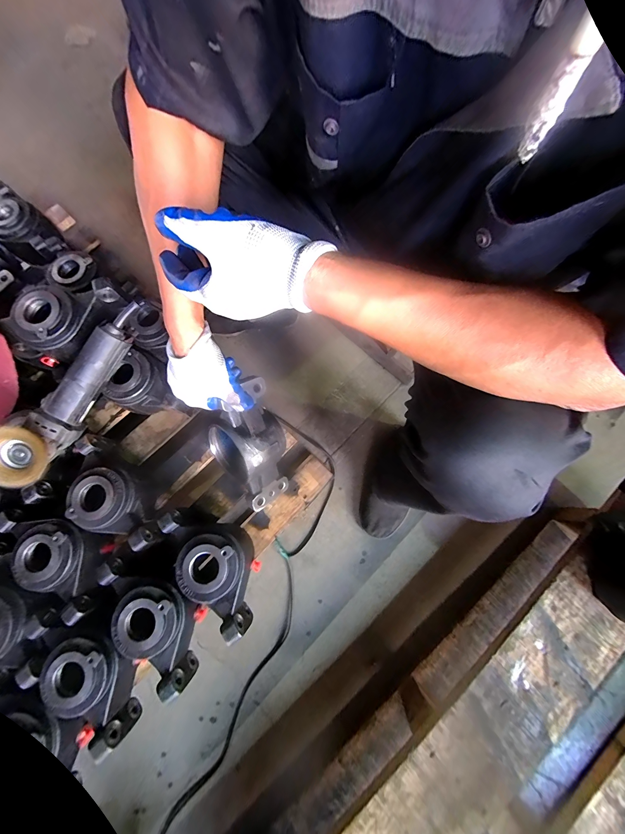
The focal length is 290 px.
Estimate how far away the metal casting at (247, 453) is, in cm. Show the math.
Opposite edges: (241, 382), (286, 490)
Real size ≈ 19.7 cm
Size in pixels = √((286 − 241)² + (490 − 382)²) = 117 px
Depth = focal length × real size / size in pixels = 290 × 19.7 / 117 = 48.8 cm
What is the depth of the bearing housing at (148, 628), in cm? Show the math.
Opposite edges: (100, 568), (196, 672)
Real size ≈ 23.3 cm
Size in pixels = √((196 − 100)² + (672 − 568)²) = 142 px
Depth = focal length × real size / size in pixels = 290 × 23.3 / 142 = 47.6 cm
